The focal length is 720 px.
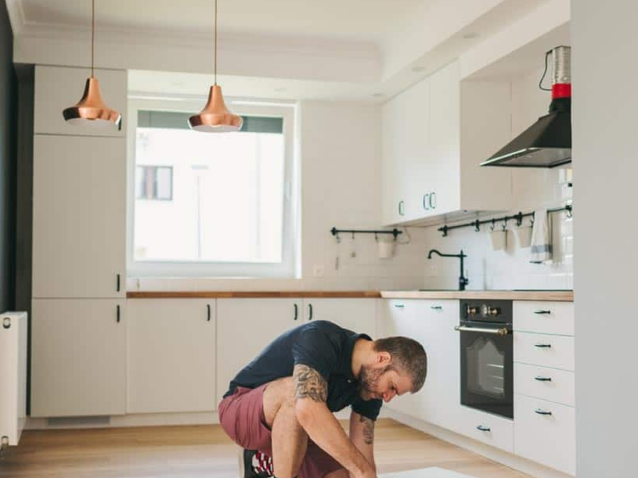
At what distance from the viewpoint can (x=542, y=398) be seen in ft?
11.3

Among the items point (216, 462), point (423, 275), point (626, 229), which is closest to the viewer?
point (626, 229)

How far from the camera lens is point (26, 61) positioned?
4512 millimetres

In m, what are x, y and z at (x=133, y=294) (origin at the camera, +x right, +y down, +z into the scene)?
(-1.21, 0.36, 4.59)

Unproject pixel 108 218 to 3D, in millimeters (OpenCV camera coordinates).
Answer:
(-1372, -135, 4578)

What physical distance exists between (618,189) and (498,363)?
3.98 feet

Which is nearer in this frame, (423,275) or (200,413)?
(200,413)

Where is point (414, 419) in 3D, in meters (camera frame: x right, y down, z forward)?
(0.62, 1.19, 4.77)

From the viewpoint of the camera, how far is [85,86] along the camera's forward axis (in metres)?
4.08

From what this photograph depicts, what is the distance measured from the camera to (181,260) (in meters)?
5.32

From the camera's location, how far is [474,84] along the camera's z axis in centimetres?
467

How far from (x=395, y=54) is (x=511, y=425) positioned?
2572 millimetres

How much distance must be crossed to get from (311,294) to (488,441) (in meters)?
1.67

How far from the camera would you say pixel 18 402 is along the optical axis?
132 inches

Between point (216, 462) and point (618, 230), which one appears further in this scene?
point (216, 462)

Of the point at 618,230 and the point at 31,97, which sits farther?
the point at 31,97

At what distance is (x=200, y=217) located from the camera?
5.43 meters

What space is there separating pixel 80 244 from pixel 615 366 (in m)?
3.15

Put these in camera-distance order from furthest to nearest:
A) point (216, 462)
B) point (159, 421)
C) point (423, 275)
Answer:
point (423, 275) > point (159, 421) > point (216, 462)

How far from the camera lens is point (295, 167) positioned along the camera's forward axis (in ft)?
18.3

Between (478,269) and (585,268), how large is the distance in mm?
2045

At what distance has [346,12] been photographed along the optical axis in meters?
4.60

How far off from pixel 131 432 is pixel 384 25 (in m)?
3.08
